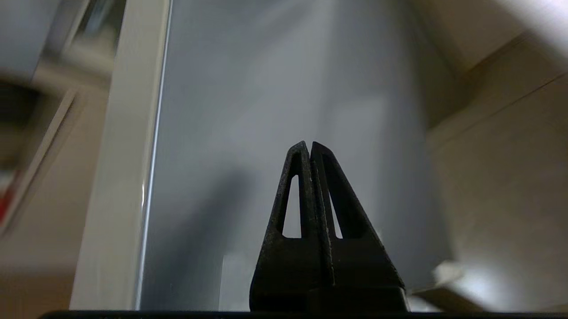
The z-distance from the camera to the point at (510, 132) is 39.4 inches.
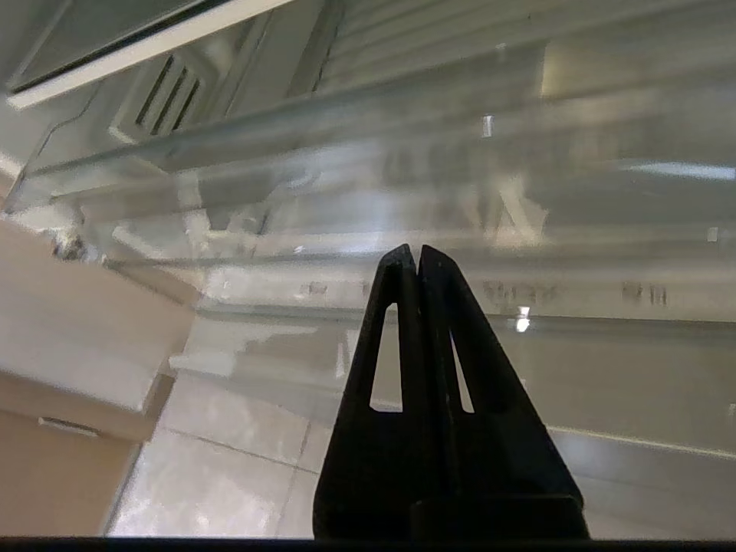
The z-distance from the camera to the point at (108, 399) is 60.2 inches.
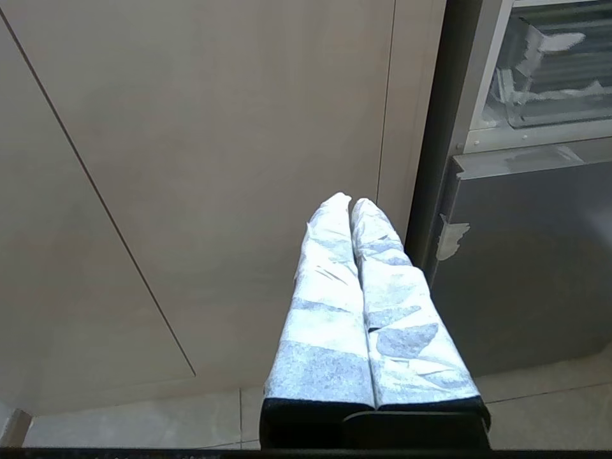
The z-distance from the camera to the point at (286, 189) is 28.7 inches.
